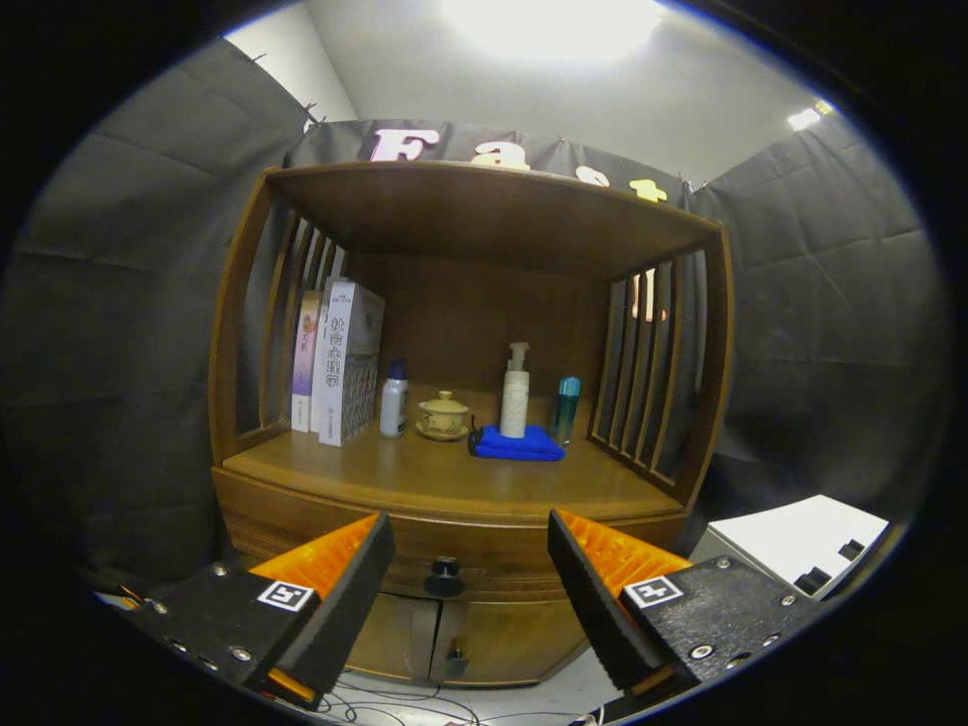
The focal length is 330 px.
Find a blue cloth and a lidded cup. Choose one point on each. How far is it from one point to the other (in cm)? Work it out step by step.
Blue cloth: pixel (517, 445), depth ≈ 47.5 cm
Lidded cup: pixel (442, 414), depth ≈ 50.3 cm
Difference across the image ≈ 12.3 cm
Depth difference = 50.3 − 47.5 = 2.8 cm
Distance = √(difference across the image² + depth difference²) = √(12.3² + 2.8²) = 12.6 cm
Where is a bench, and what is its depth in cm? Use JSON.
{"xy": [437, 478], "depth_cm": 36.8}
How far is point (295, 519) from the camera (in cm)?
27.5
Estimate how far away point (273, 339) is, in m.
0.379
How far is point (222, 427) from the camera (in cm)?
27.5
